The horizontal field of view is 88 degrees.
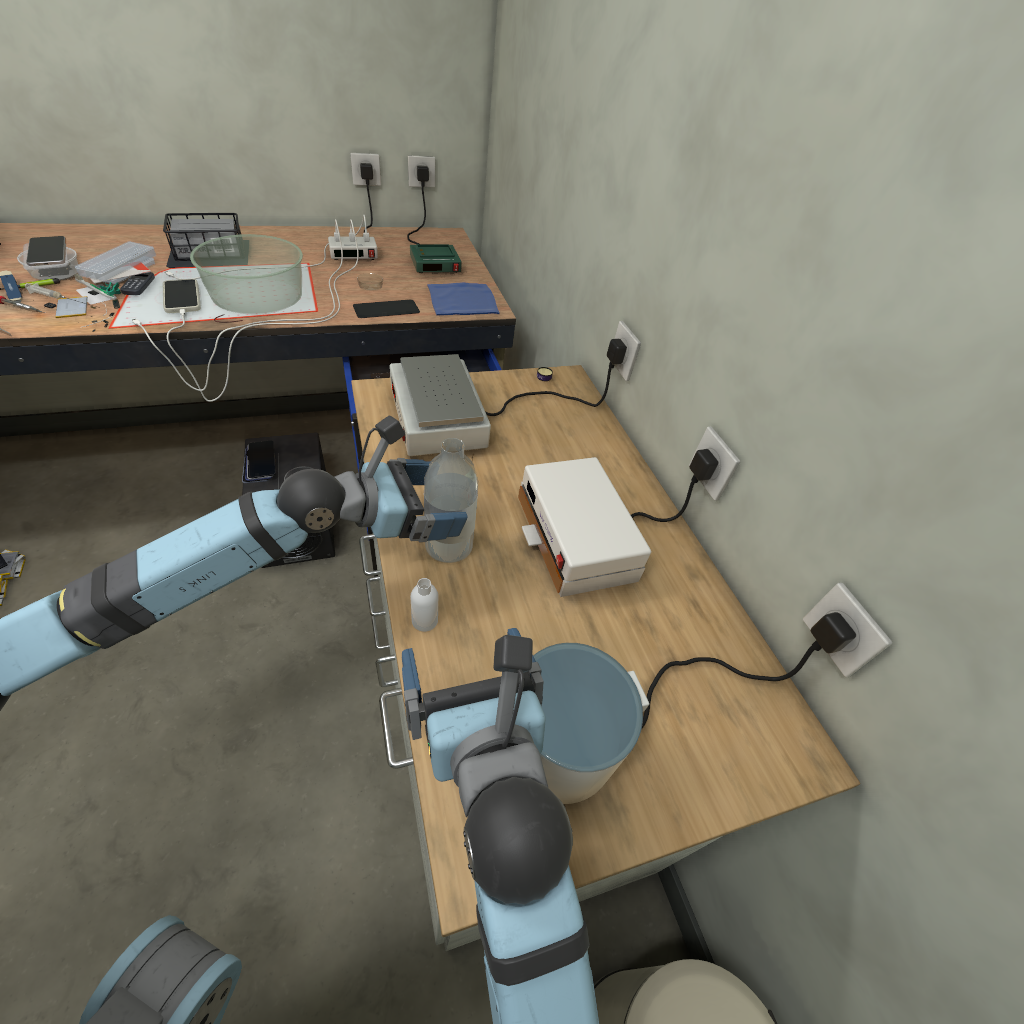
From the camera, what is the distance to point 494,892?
13.57 inches

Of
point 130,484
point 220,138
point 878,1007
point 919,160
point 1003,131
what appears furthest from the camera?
point 130,484

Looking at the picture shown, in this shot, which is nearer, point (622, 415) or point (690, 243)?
point (690, 243)

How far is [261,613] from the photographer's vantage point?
1514 mm

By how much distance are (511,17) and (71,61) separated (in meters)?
1.079

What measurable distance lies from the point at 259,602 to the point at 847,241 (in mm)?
1570

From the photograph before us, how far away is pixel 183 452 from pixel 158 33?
1189mm

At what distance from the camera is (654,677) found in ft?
2.311

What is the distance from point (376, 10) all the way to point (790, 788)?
190.8cm

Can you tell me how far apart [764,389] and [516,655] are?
53.7 centimetres

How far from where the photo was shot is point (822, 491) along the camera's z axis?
2.097ft

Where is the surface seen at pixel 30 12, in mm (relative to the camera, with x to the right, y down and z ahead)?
(-1098, -1139, 1198)

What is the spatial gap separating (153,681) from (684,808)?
4.434 ft

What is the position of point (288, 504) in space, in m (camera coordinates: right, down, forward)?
(-0.254, -0.009, 0.597)

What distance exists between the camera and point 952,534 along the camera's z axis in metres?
0.505

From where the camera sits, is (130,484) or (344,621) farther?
(130,484)

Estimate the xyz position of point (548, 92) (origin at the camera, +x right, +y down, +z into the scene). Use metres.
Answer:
(0.083, -0.956, 1.196)

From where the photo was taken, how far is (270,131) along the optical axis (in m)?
1.472

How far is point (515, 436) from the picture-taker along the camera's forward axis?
3.337 ft

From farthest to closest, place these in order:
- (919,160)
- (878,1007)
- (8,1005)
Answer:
(8,1005) → (878,1007) → (919,160)

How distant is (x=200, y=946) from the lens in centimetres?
68.0

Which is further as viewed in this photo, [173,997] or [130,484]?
[130,484]

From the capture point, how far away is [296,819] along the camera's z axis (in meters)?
1.181
